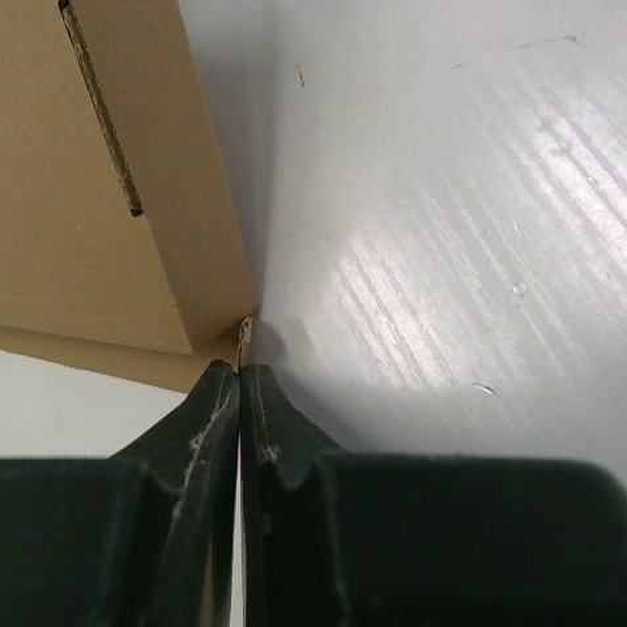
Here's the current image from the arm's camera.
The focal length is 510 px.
> How far in front of the end effector tip, along its axis, is the box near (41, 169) in centimeters? Round it.
5 cm.
> Sideways, where's the box compared to the fingertips in centimeters? Round it.
Left by 6 cm.
